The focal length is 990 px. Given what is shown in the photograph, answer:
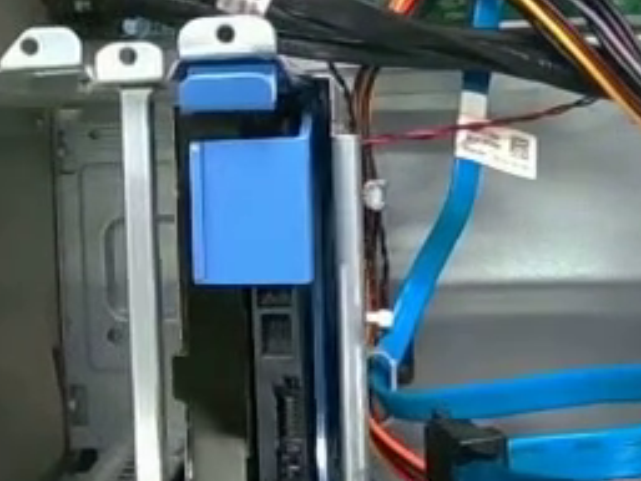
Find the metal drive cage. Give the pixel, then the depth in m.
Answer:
(140, 360), 0.184 m

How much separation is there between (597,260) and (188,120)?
0.643 ft

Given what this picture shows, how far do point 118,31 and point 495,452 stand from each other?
0.664ft

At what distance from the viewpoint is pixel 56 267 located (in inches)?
13.03

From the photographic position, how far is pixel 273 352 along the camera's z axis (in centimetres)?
18.6

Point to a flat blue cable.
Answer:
(559,447)

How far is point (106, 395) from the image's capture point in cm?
34.1

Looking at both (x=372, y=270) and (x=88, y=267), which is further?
(x=88, y=267)

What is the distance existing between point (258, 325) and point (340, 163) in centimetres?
3.4

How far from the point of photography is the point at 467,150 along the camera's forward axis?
266 millimetres

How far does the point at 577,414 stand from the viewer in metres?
0.338

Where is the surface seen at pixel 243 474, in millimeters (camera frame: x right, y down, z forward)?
(-15, 44, 188)

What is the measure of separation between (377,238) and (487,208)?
0.243ft

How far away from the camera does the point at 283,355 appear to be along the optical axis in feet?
0.608

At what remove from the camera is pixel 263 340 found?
18.6 cm

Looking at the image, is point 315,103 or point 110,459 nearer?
point 315,103

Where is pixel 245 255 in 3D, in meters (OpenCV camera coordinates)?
(-0.014, 0.002, 0.178)

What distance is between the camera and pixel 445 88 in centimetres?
32.3
